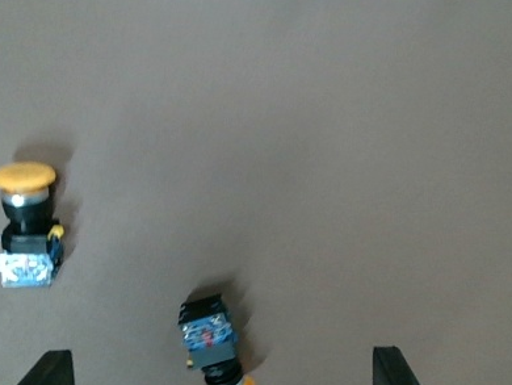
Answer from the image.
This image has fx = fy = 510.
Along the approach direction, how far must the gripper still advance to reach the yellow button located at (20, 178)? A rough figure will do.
0.16 metres

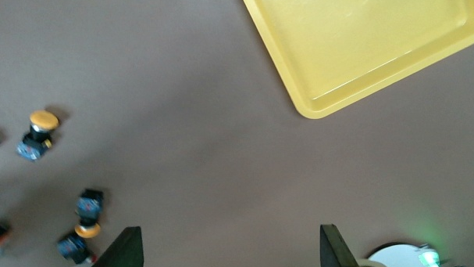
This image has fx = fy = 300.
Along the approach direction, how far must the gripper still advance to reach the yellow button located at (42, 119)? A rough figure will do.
0.31 metres

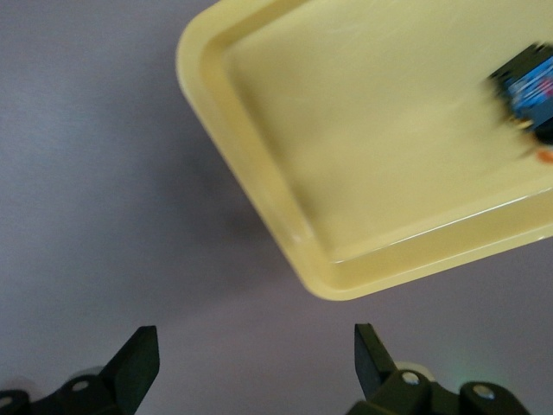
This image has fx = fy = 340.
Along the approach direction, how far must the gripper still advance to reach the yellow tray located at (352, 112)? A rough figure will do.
0.10 metres

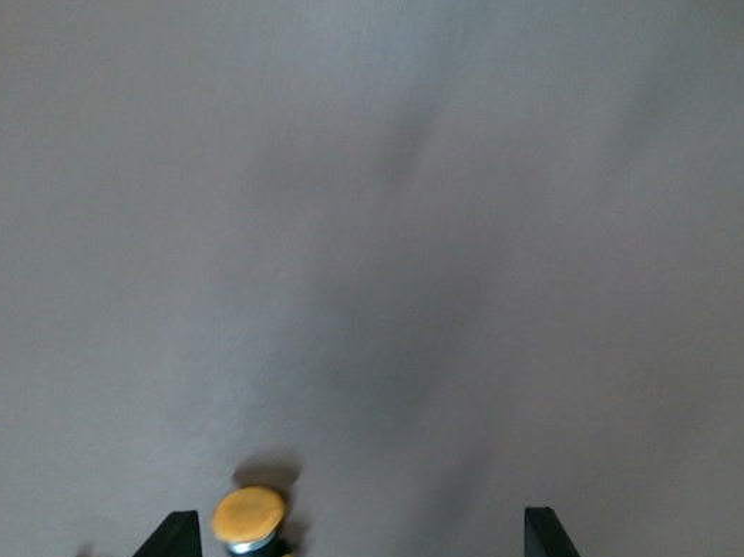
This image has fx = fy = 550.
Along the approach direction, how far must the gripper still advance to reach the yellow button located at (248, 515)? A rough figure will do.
0.13 metres

